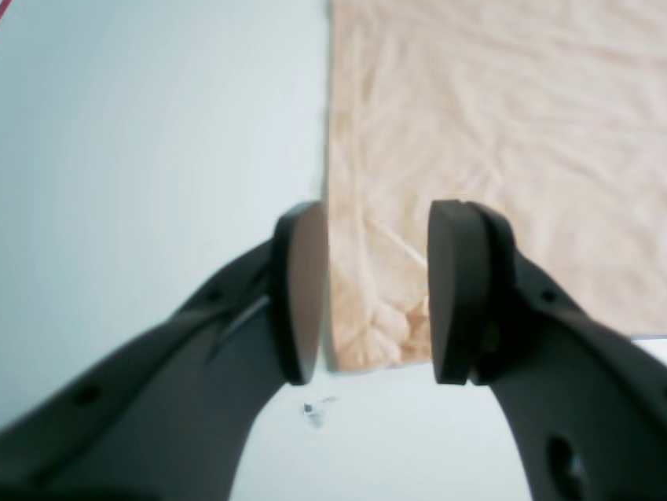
### What's the depth to the spot at <266, 364> (meters)? Leave out the unit.
0.094

### How much distance separates the camera from the T-shirt near <584, 127> (meters)? Leave out the unit.
0.291

### What distance separates the spot at <1, 25> from the camera (meters)? Leave out the unit.
0.411

### Determine whether the spot at <41, 419> is positioned farther from the camera than the spot at <302, 56>. True or false?
false

### Between the T-shirt near <584, 127> and the spot at <302, 56>, what's the distance (meters)? Leave out the unit.
0.227

### depth of the spot at <330, 104>
I need it in meters. Leave out the unit.
0.326

